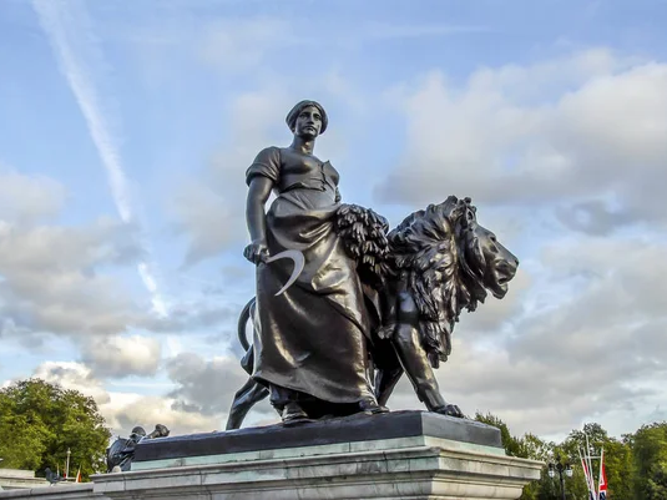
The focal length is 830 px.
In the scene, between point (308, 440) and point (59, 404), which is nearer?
point (308, 440)

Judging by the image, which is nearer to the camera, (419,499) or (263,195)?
(419,499)

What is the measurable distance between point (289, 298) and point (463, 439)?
193 centimetres

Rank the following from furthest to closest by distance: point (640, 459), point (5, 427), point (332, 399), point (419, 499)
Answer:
1. point (640, 459)
2. point (5, 427)
3. point (332, 399)
4. point (419, 499)

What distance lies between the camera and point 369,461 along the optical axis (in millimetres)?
6017

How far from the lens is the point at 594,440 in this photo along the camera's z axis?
3030 inches

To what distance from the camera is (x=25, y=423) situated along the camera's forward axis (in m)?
54.3

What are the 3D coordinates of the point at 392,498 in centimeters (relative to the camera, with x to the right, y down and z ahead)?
(42, 178, 597)

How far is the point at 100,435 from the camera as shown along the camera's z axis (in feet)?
180

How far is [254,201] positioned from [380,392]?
223 centimetres

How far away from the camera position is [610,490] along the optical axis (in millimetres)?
68429

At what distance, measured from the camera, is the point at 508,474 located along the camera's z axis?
6683 mm

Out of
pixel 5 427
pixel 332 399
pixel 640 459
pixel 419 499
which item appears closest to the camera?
pixel 419 499

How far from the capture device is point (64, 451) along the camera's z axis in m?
54.9

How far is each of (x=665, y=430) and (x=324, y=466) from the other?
6782 centimetres

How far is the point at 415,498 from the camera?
19.4 ft

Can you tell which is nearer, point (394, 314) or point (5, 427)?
point (394, 314)

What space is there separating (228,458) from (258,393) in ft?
5.25

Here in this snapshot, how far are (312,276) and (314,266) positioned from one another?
12cm

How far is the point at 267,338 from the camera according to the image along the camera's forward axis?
7406 mm

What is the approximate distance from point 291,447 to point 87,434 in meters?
51.6

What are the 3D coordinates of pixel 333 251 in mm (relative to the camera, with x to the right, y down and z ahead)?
(0, 12, 7575)

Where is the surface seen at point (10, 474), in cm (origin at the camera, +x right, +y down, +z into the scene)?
(-625, 434, 1595)
